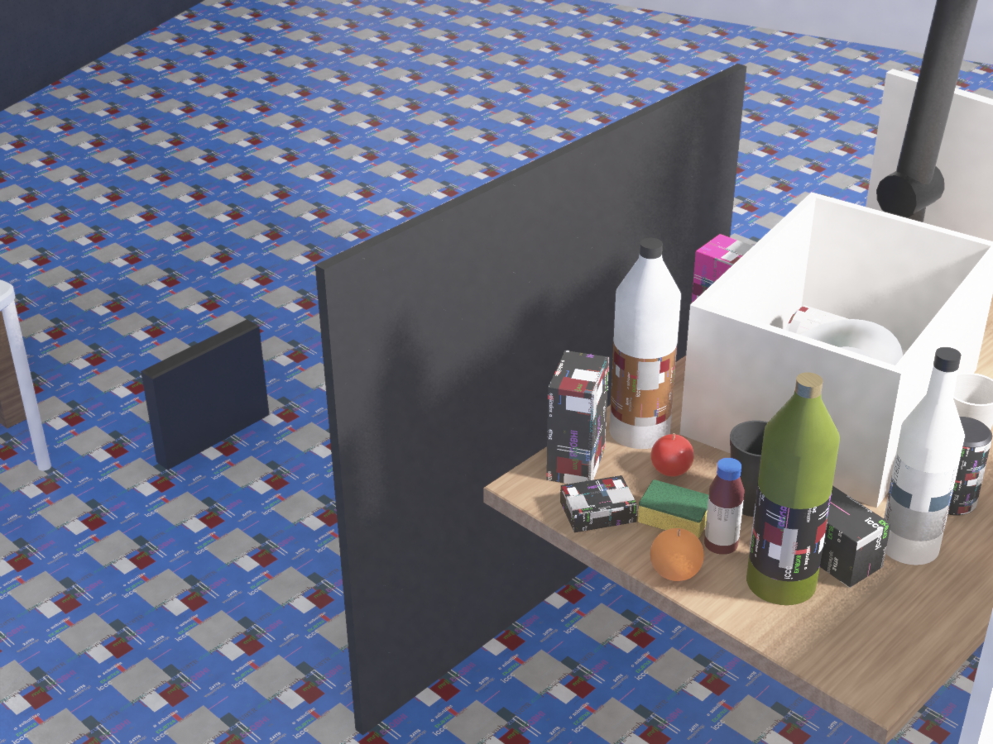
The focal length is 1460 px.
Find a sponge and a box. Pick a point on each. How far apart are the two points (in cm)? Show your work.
Sponge: pixel (673, 507), depth ≈ 191.7 cm
Box: pixel (598, 503), depth ≈ 193.2 cm
Offset across the image ≈ 9.8 cm
Depth offset = 193.2 - 191.7 = 1.5 cm
Total distance = √(offset across the image² + depth offset²) = √(9.8² + 1.5²) = 9.9 cm
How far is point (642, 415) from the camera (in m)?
2.05
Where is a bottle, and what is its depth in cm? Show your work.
Location: (644, 350)
Opposite edges: (613, 341), (676, 345)
Apparent size = √((676 - 613)² + (345 - 341)²) = 63 px
Real size ≈ 8.6 cm
Depth = focal length · real size / apparent size = 1460 · 8.6 / 63 = 199.3 cm
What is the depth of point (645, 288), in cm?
194.8
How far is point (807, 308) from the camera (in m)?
2.22
